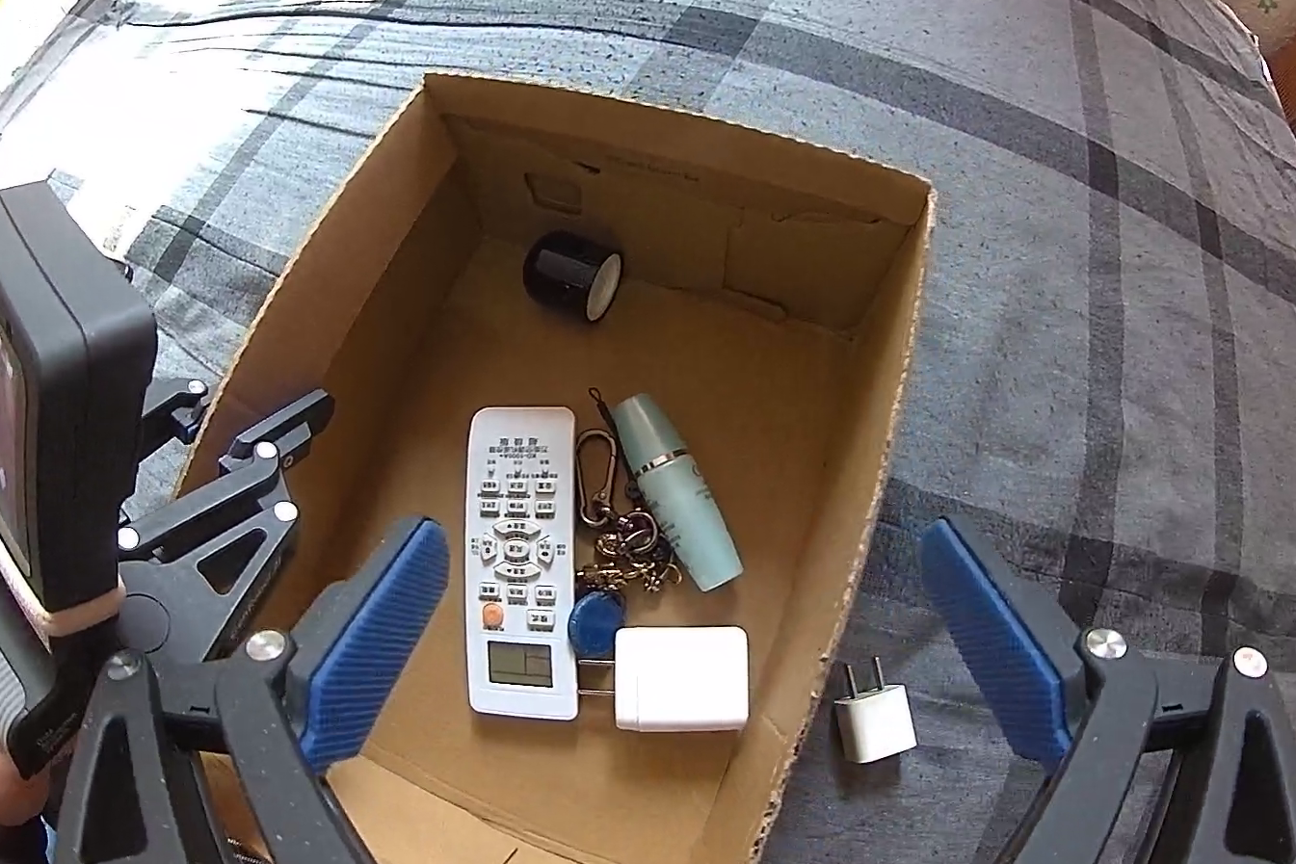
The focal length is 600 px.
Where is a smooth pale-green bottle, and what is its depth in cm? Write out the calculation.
Position in the image: (681, 491)
Edges: (625, 399), (725, 584)
Span in the image = √((725 - 625)² + (584 - 399)²) = 210 px
Actual span ≈ 8.7 cm
Distance from the camera = focal length × actual span / span in the image = 600 × 8.7 / 210 = 24.9 cm
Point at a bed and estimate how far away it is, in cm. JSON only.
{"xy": [1038, 144], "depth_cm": 35.1}
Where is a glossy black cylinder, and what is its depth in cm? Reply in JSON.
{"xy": [570, 274], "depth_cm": 26.7}
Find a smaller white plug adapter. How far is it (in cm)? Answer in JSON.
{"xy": [874, 722], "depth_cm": 19.9}
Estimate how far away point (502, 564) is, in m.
0.221
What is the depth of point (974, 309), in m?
0.294
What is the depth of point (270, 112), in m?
0.370
